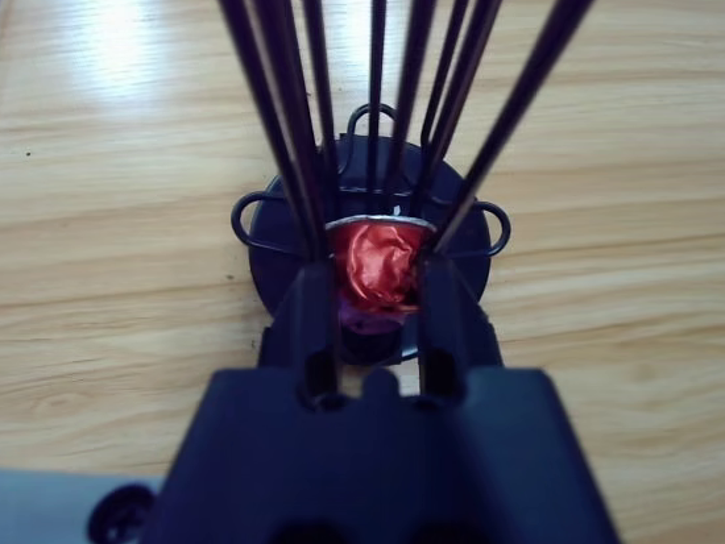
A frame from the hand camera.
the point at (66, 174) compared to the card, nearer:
Card not visible
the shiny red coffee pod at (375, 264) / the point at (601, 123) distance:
17.8 centimetres
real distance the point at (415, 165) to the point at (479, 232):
4.5 centimetres
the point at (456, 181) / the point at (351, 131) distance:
5.5 centimetres
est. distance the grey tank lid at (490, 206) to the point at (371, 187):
No grey tank lid in view
